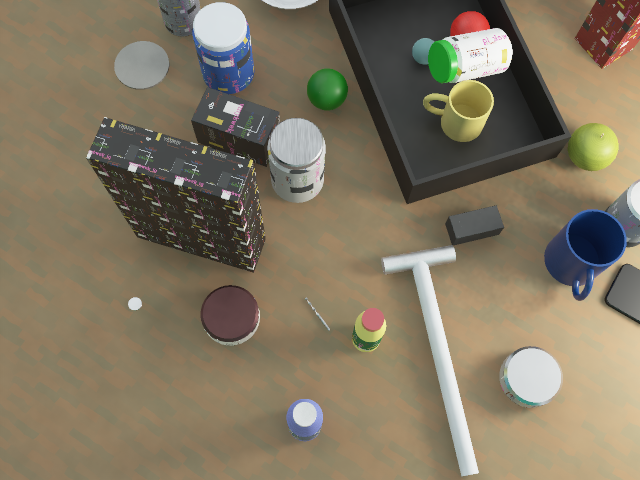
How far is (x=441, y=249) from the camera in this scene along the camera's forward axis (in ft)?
3.798

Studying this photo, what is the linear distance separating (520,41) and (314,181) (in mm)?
409

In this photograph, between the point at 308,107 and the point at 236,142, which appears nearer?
the point at 236,142

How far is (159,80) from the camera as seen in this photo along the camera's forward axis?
1.267 metres

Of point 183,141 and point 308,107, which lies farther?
point 308,107

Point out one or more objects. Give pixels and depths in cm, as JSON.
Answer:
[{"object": "jar", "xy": [223, 47], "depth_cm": 113.6}, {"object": "box", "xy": [181, 193], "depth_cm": 92.1}]

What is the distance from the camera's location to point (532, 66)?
120.5 centimetres

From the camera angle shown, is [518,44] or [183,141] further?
[518,44]

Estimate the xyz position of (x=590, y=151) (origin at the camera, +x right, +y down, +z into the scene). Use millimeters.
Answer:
(416, -136, 1174)

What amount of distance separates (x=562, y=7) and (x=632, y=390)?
2.172ft

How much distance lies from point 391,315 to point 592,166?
1.287ft

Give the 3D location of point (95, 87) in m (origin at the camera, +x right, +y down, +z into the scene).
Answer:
(-0.372, -0.253, 1.265)

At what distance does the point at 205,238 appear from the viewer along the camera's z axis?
42.16 inches

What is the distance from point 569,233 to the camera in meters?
1.186

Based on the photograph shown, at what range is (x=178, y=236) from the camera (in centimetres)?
110.4

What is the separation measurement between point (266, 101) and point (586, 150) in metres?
0.515

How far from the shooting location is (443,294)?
1.160 m

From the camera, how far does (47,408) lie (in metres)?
1.096
